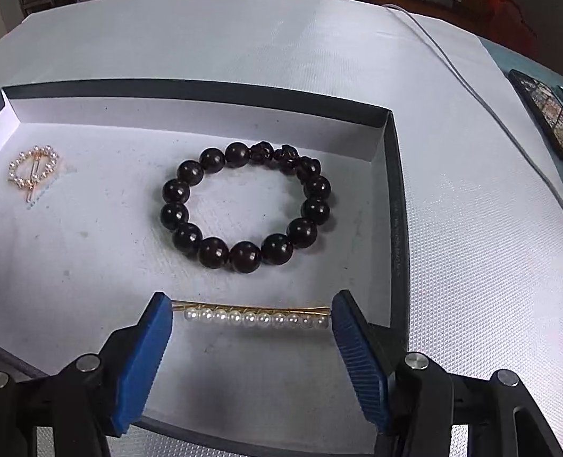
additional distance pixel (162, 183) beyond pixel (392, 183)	27 millimeters
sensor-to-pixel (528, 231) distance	183 millimeters
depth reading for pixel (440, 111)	244 millimeters
